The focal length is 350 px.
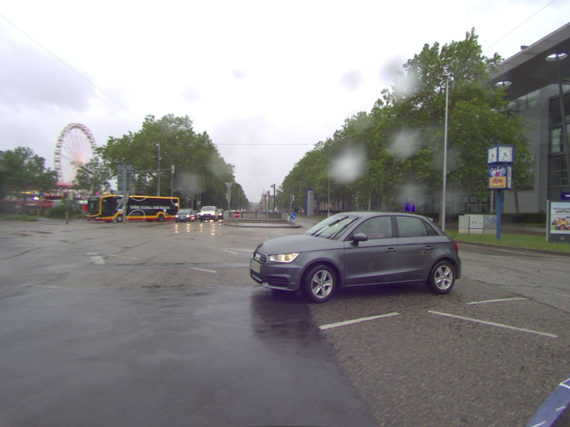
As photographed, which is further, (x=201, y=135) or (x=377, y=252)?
(x=201, y=135)

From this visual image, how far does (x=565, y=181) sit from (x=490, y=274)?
4737 cm

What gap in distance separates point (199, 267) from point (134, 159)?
1912 inches

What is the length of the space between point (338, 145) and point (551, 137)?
29298 mm

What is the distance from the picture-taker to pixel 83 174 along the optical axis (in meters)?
47.5

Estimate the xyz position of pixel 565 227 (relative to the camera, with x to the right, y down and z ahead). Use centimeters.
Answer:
(1559, 74, 1954)

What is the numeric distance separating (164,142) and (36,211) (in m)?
20.6

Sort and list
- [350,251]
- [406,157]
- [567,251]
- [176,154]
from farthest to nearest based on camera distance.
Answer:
[176,154], [406,157], [567,251], [350,251]

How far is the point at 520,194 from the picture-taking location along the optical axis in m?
43.8

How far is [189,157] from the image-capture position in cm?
5778

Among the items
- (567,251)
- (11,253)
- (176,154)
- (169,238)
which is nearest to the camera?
(11,253)

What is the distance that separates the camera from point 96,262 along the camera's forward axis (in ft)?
28.3

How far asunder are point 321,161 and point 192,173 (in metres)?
29.6

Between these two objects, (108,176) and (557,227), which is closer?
(557,227)

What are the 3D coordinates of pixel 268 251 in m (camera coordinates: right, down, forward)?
(-0.27, 0.61, 5.93)

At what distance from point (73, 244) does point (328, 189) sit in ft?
161

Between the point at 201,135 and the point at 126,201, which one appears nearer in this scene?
the point at 126,201

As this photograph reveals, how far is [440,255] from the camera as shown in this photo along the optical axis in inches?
243

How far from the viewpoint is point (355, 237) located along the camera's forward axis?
5.69 metres

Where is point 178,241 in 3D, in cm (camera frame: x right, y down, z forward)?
(-406, 102, 1358)

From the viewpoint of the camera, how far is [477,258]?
1205 cm

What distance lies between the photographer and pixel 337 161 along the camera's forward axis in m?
58.3

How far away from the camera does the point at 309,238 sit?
18.7 feet
